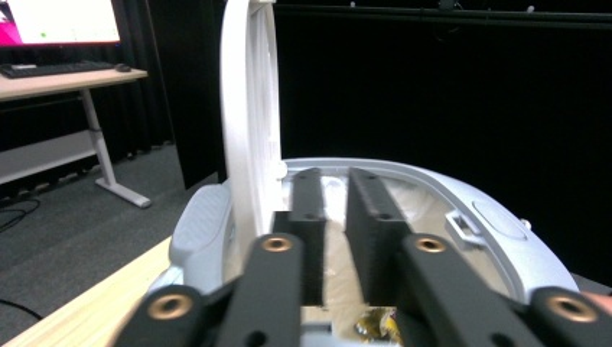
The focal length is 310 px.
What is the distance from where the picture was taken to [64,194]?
6.361 feet

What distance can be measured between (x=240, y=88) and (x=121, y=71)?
6.188ft

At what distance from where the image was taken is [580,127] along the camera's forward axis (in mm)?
963

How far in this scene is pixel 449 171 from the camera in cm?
123.6

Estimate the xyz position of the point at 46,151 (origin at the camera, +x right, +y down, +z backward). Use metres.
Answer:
(-1.436, -0.126, -1.720)

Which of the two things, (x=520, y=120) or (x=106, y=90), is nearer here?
(x=520, y=120)

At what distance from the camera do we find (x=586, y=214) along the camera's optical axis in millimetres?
1061

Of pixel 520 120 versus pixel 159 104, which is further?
pixel 159 104

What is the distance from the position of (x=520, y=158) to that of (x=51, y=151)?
2.27 meters

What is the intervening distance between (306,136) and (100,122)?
1.51 m

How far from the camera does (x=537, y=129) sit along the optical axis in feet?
3.36

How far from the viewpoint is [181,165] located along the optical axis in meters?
1.60

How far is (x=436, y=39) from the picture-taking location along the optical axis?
1.07 m

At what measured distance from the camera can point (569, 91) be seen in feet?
3.08

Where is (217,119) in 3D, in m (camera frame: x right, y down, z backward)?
(-0.452, -0.277, -1.594)

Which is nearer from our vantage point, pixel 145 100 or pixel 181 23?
pixel 181 23

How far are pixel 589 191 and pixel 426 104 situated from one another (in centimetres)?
59.8

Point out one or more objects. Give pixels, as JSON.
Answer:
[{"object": "shiny gold scrap", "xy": [376, 326]}, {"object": "lid", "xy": [248, 109]}]
